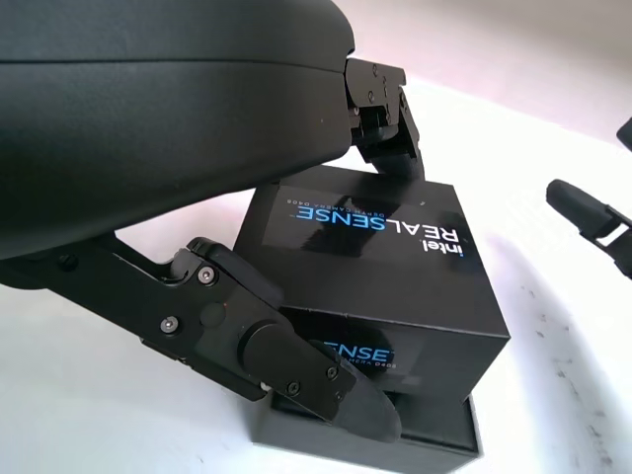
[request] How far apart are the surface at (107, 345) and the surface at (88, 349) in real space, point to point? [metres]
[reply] Approximately 0.008 m.
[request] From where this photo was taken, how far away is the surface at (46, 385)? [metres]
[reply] Around 0.168 m.
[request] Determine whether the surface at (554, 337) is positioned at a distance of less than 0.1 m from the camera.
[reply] No
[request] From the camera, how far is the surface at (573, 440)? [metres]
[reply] 0.214 m from the camera.
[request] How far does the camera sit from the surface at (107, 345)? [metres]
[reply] About 0.185 m.
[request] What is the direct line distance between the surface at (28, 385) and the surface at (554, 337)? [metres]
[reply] About 0.305 m.
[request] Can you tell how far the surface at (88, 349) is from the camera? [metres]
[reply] It's 0.181 m away.
